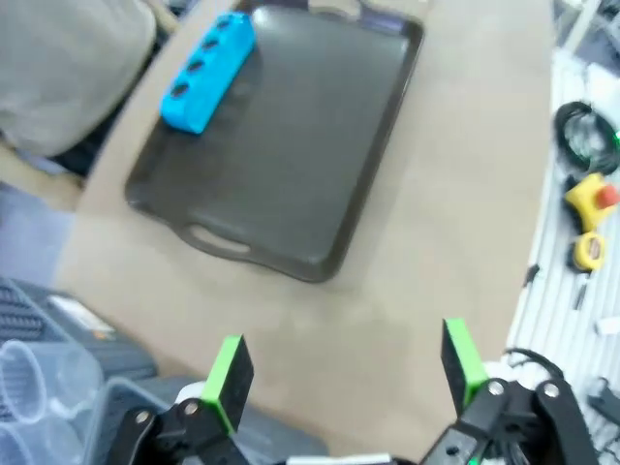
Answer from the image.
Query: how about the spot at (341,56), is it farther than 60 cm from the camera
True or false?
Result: false
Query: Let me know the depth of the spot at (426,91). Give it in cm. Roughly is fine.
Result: 43
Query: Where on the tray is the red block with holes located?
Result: The block with holes is blue rather than red, and it rests along one side of the tray near its upper left edge.
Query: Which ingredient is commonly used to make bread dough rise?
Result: Yeast.
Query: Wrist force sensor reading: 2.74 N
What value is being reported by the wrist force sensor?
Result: The wrist force sensor is reporting 2.74 N.
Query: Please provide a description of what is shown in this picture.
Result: A gripper with green-edged fingers is positioned above a tan table bearing a dark tray with a blue holed block on it, with grey bins and clear plastic cups at the lower left and assorted equipment at the right.
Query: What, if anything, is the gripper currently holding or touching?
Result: Nothing; it is empty.
